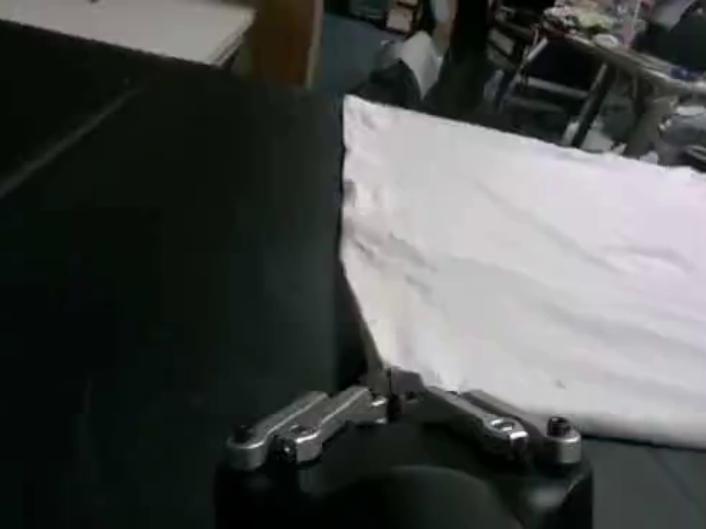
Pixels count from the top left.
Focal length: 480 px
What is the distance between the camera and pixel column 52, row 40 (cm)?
55.7 cm.
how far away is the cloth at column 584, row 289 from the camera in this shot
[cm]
35.4 cm.
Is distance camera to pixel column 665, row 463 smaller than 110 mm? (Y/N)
N.
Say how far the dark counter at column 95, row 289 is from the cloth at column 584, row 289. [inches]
12.9 in.
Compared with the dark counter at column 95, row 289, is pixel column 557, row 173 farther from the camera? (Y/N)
Y.
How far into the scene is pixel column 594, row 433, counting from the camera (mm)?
248 mm.
